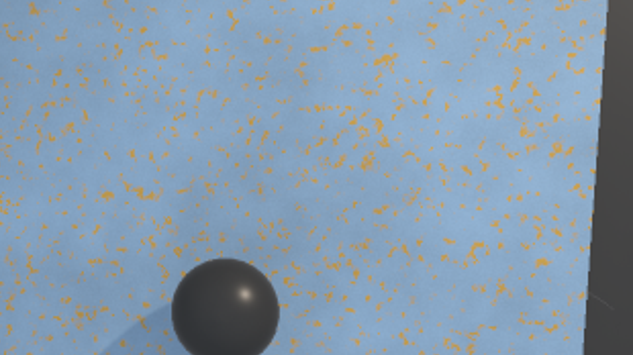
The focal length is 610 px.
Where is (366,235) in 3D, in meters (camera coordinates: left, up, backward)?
(-0.019, -0.025, -0.260)

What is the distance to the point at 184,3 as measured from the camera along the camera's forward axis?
0.27m

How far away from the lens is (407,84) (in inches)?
10.47

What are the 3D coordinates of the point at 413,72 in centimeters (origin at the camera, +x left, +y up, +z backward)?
(-3.6, 4.1, -26.6)

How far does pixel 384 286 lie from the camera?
0.849ft

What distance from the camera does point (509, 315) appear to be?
26.0cm

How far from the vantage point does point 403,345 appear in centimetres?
25.7

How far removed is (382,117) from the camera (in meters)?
0.27

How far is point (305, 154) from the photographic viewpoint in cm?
26.2

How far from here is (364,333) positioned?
0.26m
